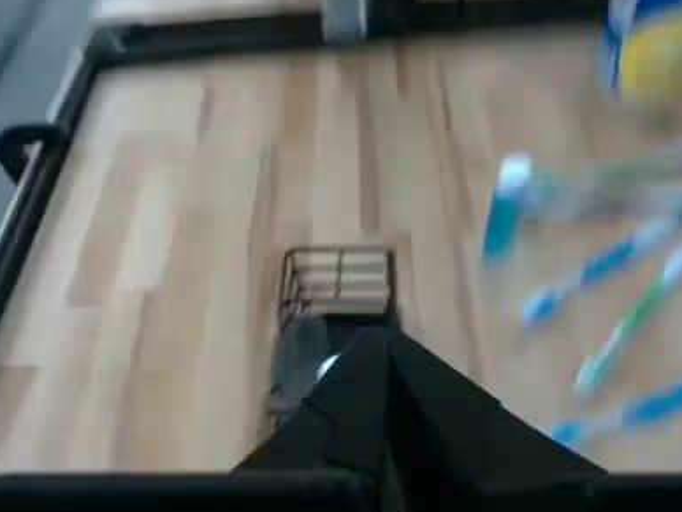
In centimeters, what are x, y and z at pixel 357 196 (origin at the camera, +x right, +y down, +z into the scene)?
(1.8, -6.6, 62.8)

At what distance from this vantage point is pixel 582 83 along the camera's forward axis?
2.354ft

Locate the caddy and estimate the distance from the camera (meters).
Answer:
(336, 278), 0.556 meters

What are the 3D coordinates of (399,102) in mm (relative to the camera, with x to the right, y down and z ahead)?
(75, -196, 729)

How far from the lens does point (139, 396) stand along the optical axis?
50.2 cm

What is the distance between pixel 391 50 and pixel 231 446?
0.58 metres

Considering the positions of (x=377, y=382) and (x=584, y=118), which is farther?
(x=584, y=118)

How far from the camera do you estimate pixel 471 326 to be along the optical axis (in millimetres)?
512

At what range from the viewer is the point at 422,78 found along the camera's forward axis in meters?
0.76

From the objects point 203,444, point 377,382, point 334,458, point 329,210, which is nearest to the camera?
point 334,458

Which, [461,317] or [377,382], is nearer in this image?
[377,382]

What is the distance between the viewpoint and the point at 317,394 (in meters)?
0.08

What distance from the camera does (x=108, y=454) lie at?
1.551ft

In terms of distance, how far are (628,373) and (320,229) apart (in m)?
0.32

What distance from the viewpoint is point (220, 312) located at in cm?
55.1

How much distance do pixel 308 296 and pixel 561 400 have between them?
0.24 metres

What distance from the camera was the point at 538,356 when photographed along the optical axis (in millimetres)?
487

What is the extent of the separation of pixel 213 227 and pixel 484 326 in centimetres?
30.5
